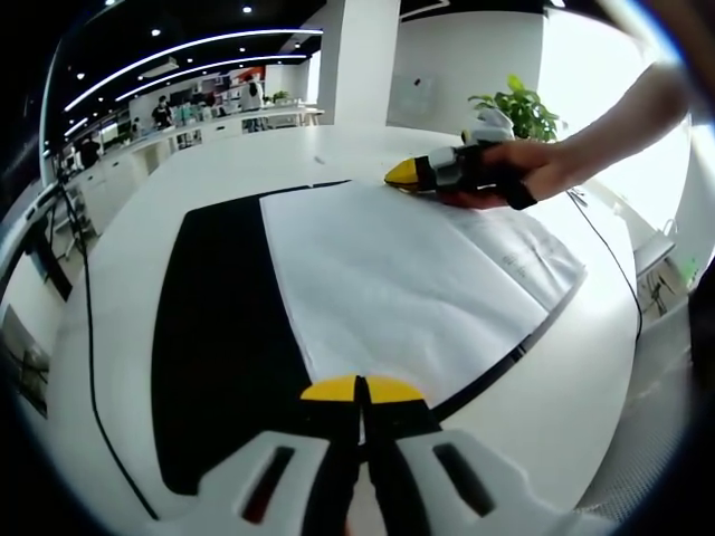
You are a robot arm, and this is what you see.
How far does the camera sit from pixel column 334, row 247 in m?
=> ~0.211 meters
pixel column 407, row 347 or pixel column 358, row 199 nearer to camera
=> pixel column 407, row 347
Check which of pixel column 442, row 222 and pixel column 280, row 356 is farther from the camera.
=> pixel column 442, row 222
